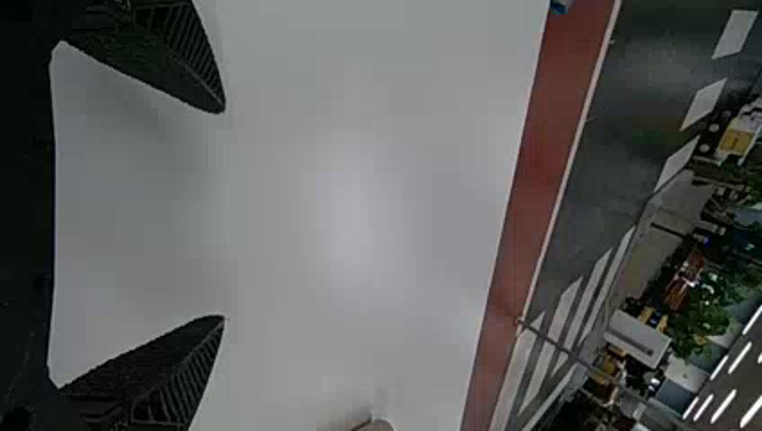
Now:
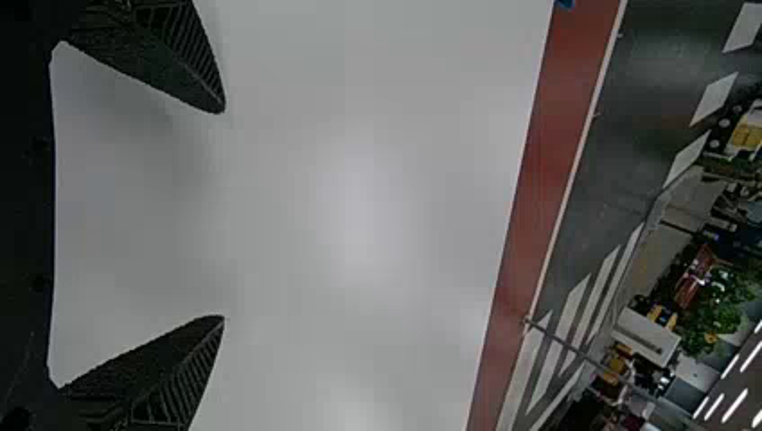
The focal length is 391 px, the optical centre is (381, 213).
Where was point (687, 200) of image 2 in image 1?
[678, 203]
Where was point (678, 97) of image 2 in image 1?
[669, 101]
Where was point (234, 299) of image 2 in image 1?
[235, 297]
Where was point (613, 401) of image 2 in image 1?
[605, 402]
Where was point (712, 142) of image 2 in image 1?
[702, 147]
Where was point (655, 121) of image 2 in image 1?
[646, 125]
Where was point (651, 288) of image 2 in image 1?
[642, 290]
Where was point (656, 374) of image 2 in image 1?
[647, 375]
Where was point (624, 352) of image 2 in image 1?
[615, 354]
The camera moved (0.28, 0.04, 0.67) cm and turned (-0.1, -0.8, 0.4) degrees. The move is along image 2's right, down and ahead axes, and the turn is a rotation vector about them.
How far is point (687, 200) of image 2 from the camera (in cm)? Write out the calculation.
Same point in image 1: (678, 203)
Lens distortion: small
Without the rotation = (678, 203) rotated by (0.1, 0.8, -0.4) degrees = (687, 200)
Disparity in x = 687 - 687 = 0 px, too small to triangulate
Depth by eye ≈ 707.9 cm
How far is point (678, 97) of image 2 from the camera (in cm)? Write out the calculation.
Same point in image 1: (669, 101)
Lens distortion: small
Without the rotation = (669, 101) rotated by (0.1, 0.8, -0.4) degrees = (677, 97)
Disparity in x = 677 - 678 = -1 px, too small to triangulate
Depth by eye ≈ 418.3 cm
